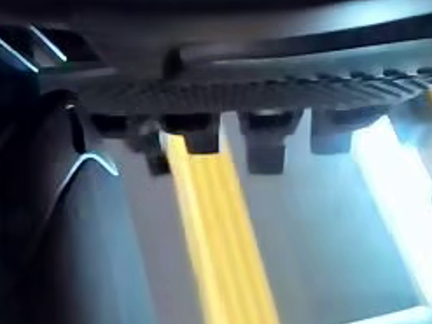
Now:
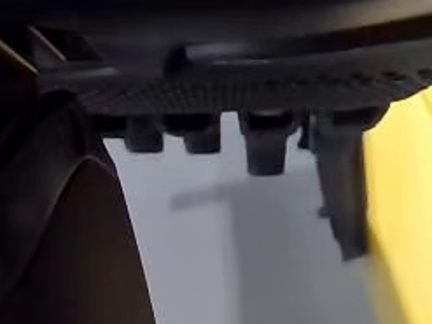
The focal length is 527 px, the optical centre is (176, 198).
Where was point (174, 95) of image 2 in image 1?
on the gripper
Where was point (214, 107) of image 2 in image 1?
on the gripper
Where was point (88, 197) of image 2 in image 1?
on the gripper
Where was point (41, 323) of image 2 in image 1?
on the gripper
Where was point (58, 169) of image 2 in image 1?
on the gripper
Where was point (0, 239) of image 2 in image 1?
on the gripper
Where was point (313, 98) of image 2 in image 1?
on the gripper
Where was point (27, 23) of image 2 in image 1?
on the gripper
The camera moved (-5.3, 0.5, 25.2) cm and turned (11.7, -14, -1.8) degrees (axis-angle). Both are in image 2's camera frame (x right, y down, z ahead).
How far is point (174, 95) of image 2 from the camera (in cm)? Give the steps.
Match in image 1: it moves with the camera, so can't triangulate
Depth ≈ 8.0 cm
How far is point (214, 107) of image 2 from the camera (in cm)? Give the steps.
Match in image 1: it moves with the camera, so can't triangulate
Depth ≈ 8.5 cm
